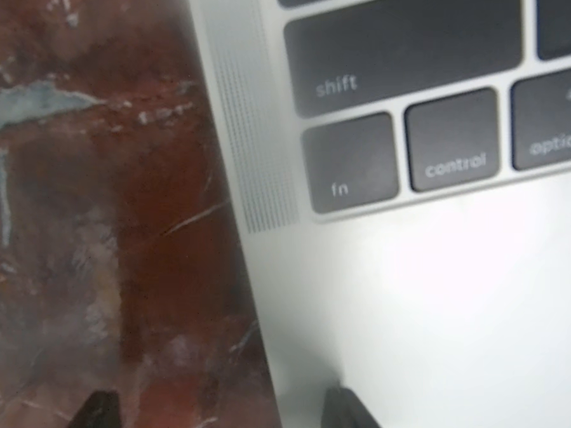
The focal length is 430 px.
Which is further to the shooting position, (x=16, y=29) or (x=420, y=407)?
(x=420, y=407)

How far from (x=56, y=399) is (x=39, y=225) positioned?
0.148 feet

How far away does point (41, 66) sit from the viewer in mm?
76

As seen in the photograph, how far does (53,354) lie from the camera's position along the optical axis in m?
0.101

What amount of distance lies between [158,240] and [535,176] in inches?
3.06

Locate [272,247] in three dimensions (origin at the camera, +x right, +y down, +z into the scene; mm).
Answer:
(-4, 6, 95)

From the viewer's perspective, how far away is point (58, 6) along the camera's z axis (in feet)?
0.237

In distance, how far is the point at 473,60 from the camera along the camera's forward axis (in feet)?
0.260

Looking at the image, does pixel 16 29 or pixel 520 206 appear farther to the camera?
pixel 520 206

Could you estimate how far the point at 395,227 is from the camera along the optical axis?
94 mm

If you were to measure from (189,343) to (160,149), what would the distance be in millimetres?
46

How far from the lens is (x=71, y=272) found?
9.3 cm

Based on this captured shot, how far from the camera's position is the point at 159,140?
0.085m

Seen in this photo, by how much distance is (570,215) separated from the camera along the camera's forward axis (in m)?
0.098

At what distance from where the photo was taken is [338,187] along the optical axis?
88 mm

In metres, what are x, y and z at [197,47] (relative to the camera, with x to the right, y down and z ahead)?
(-0.017, -0.030, 0.079)

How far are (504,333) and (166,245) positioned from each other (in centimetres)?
7.8

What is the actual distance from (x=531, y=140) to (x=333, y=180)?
0.037 meters

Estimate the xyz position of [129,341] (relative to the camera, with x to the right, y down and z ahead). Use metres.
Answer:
(-0.038, 0.029, 0.102)

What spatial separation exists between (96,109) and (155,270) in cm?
3.6

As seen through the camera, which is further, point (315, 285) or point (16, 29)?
point (315, 285)
